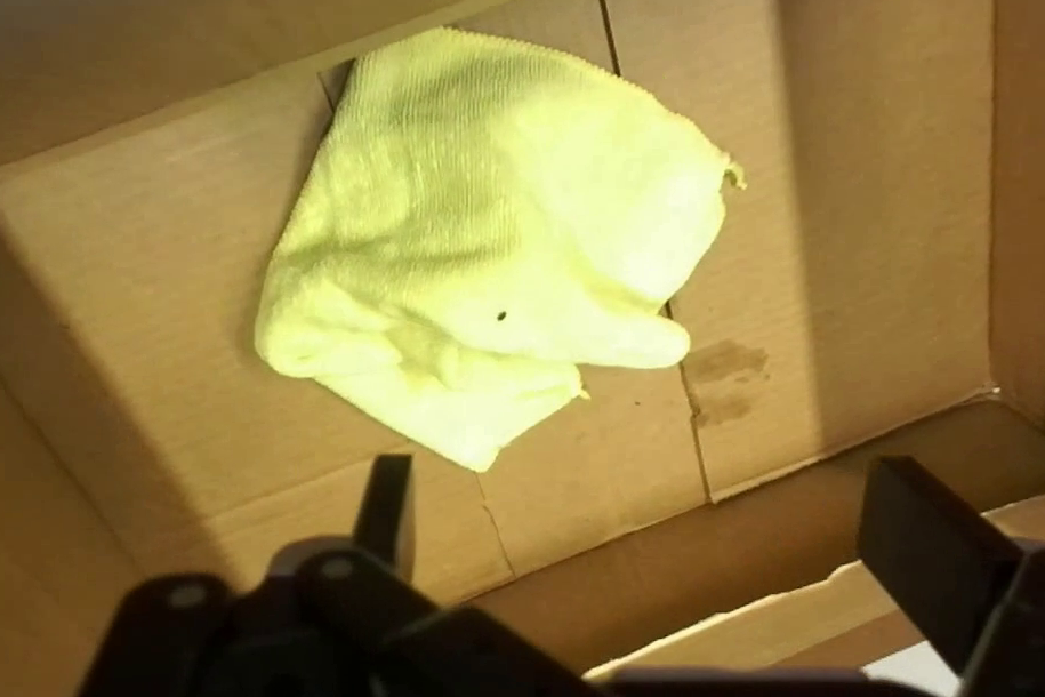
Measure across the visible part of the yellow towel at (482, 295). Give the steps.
Real size ≈ 15.7 cm
Endpoints: (419, 442), (584, 61)
Size in pixels = sqrt((584 - 419)^2 + (442 - 61)^2) = 415 px
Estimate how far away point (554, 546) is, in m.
0.43
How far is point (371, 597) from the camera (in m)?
0.11
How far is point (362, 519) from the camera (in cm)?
12.9
